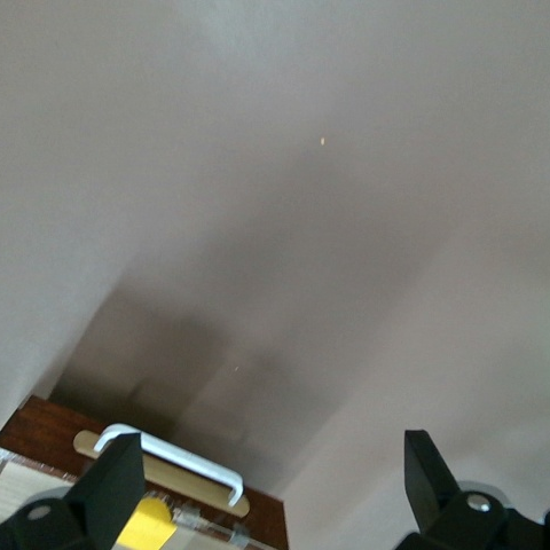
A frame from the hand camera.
For the arm to point straight at the block seen at 148,526, its up/down shift in the gripper's own frame is 9 inches down.
The sideways correction needed to align the end effector with the block seen at 148,526 is 6 inches left.
The horizontal offset in the image from the tool tip to the handle seen at 169,457 is 5 inches left.
Along the tool axis, the handle seen at 169,457 sits beyond the tool tip by 11 inches.
